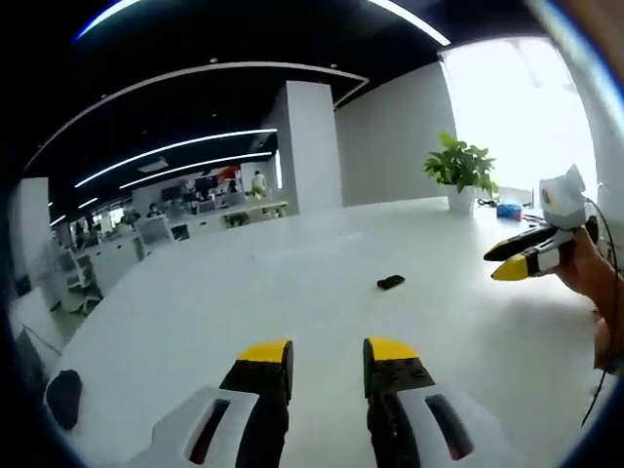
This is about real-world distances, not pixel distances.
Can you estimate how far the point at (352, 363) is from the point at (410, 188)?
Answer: 2.78 m
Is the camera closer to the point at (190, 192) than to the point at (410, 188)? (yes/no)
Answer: No
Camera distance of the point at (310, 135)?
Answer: 2.58 m
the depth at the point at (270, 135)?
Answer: 4.79 m
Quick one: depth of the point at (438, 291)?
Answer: 0.25 m
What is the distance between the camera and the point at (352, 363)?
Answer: 0.16 m
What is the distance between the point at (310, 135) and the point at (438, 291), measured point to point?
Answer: 2.84 m
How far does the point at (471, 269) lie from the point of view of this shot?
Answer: 0.29 m
